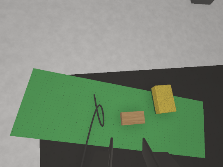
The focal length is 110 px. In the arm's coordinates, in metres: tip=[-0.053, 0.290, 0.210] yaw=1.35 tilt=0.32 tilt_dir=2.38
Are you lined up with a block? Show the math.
Block: at (132, 117)
Spot straight below the gripper: (109, 131)
Gap right in the picture ≈ 0.071 m
Gap up in the picture ≈ 0.045 m
Picture right, in the arm's axes = (cos(yaw), sin(yaw)) = (cos(1.35), sin(1.35)) = (0.219, 0.976)
Picture up, in the arm's axes = (-sin(yaw), cos(yaw)) = (-0.976, 0.219)
Move = gap right * picture right + gap up * picture up = 0.071 * (0.219, 0.976) + 0.045 * (-0.976, 0.219) = (-0.028, 0.079) m
Goal = tip + move = (-0.053, 0.290) + (-0.028, 0.079) = (-0.081, 0.369) m
Length of the move = sqrt((-0.028)^2 + 0.079^2) = 0.084 m
Lined up (within 0.02 m)? 0.084 >= 0.02, so no
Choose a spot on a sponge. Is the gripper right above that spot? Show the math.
Sponge: at (163, 99)
Spot straight below the gripper: (109, 131)
Gap right in the picture ≈ 0.180 m
Gap up in the picture ≈ 0.110 m
Picture right, in the arm's axes = (cos(yaw), sin(yaw)) = (cos(1.35), sin(1.35)) = (0.219, 0.976)
Picture up, in the arm's axes = (-sin(yaw), cos(yaw)) = (-0.976, 0.219)
Move = gap right * picture right + gap up * picture up = 0.180 * (0.219, 0.976) + 0.110 * (-0.976, 0.219) = (-0.068, 0.200) m
Goal = tip + move = (-0.053, 0.290) + (-0.068, 0.200) = (-0.121, 0.490) m
Length of the move = sqrt((-0.068)^2 + 0.200^2) = 0.211 m
Lined up (within 0.02 m)? 0.211 >= 0.02, so no
